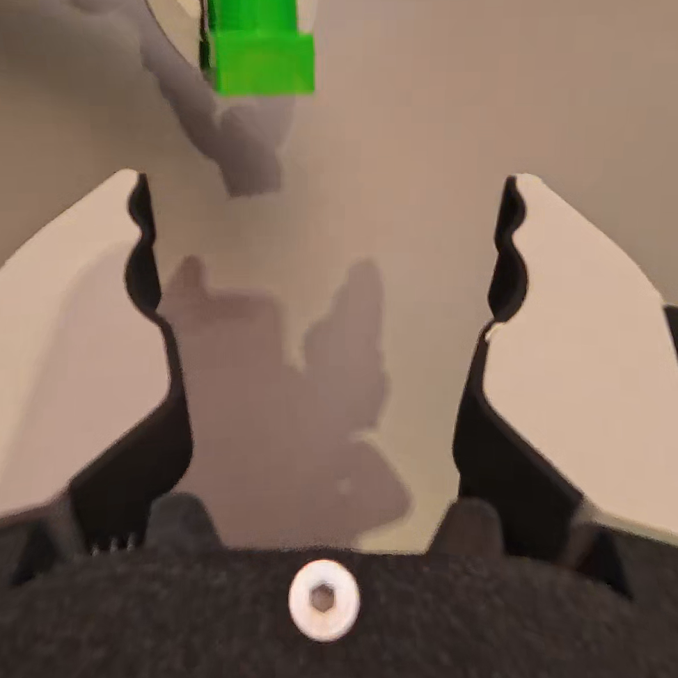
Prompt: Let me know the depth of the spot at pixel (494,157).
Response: 0.341 metres

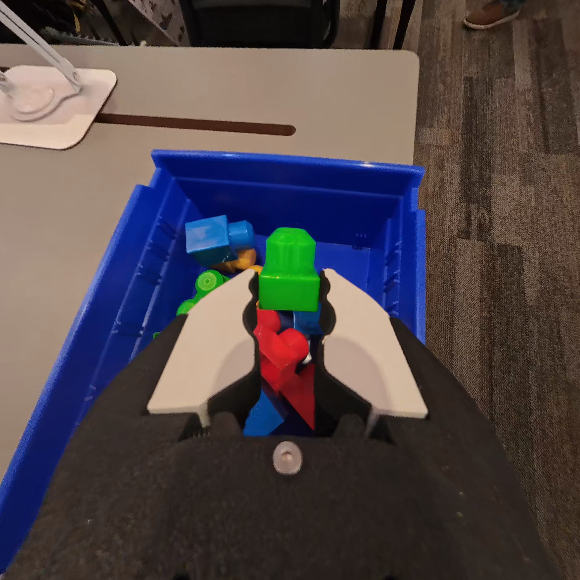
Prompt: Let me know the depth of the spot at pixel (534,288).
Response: 0.945 metres

